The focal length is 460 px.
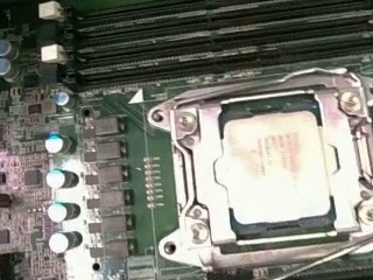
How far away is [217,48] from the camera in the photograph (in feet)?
0.67

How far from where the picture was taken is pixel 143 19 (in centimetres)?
20.9

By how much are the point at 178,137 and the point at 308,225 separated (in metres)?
0.06

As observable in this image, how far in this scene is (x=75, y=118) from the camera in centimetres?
20.8

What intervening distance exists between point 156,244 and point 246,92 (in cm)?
7.4

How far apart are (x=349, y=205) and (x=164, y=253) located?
7.7 centimetres

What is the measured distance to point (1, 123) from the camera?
0.21 metres

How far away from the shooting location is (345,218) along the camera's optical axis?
0.18 metres

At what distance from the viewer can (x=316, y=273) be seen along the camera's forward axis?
0.19 meters

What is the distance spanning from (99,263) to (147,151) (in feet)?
0.17

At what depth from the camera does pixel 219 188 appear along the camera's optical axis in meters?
0.19

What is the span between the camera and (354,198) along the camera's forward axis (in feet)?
0.60

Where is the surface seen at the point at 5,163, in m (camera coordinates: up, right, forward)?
(-0.010, -0.080, 0.209)

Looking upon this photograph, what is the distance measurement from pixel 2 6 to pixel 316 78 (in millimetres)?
150

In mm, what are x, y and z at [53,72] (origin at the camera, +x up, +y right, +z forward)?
(28, -56, 195)

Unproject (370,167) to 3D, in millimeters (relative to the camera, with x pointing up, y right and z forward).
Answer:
(-11, 74, 186)

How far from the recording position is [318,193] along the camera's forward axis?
18.4 centimetres

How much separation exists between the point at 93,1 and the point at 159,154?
0.08 m
